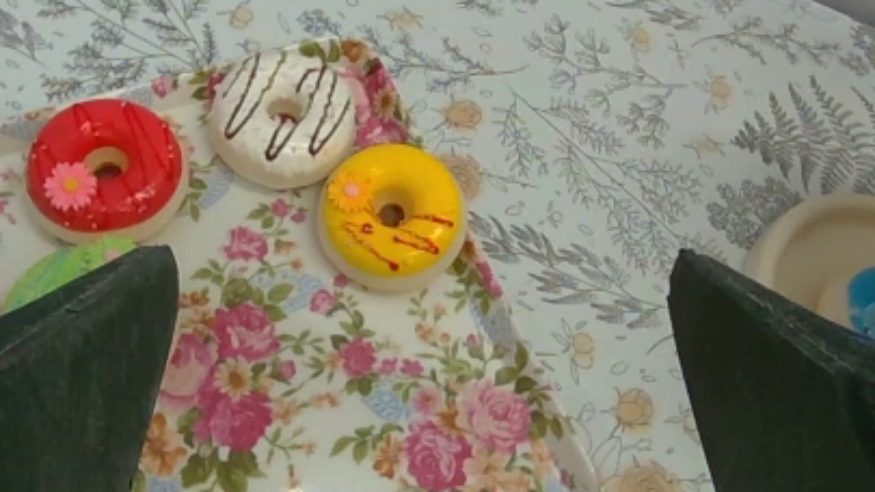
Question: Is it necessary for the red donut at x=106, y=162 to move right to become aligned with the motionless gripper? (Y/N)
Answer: Y

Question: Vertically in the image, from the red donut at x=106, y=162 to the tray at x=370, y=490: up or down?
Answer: down

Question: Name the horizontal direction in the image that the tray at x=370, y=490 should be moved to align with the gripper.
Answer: right

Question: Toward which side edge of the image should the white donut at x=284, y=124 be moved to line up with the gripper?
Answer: right

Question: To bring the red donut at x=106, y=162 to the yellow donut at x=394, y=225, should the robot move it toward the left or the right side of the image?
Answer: right

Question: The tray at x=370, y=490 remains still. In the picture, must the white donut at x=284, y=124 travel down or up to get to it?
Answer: down

